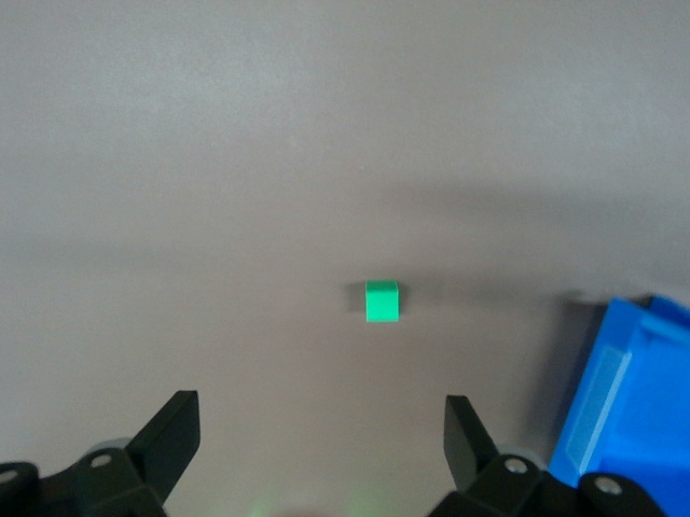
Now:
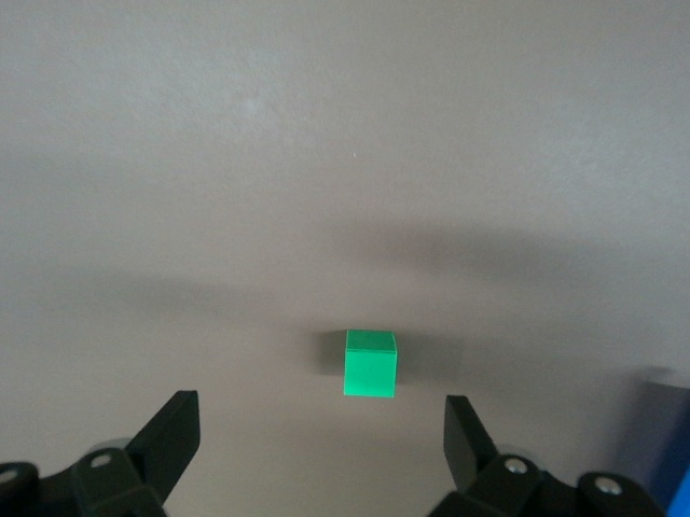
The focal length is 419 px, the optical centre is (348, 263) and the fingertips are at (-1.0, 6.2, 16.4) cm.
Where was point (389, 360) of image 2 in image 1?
[394, 296]
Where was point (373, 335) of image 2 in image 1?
[382, 282]
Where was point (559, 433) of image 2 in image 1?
[510, 340]
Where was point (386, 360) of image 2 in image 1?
[392, 296]
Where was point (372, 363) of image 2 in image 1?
[383, 299]
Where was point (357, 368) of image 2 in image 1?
[373, 302]
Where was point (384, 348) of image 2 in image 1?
[390, 289]
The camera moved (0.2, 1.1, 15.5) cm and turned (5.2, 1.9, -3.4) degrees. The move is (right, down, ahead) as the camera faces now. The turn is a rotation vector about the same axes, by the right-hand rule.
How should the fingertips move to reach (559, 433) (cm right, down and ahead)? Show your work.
Match in image 1: (510, 340)
Lens distortion: small
Corrected for the turn = (510, 340) rotated by (-5.2, -1.9, 3.4) degrees = (492, 388)
Parallax in x = 492 - 559 = -67 px
Pixels from centre = 492 - 348 = 144 px
Depth = (focal length · move right - pixels from centre · move ahead) / parallax = (419 · 0.2 - 144 · 15.5) / (-67) = (83.8 - 2232) / (-67) = -2148.2 / (-67) = 32.1 cm
Right of the camera ≈ 16.3 cm
Down from the camera ≈ 13.2 cm
From the fingertips = (right, down, depth) - fingertips = (16.3, 13.2, 32.1) - (-1.0, 6.2, 16.4) = (17.3, 7.0, 15.7) cm
Between the fingers? no
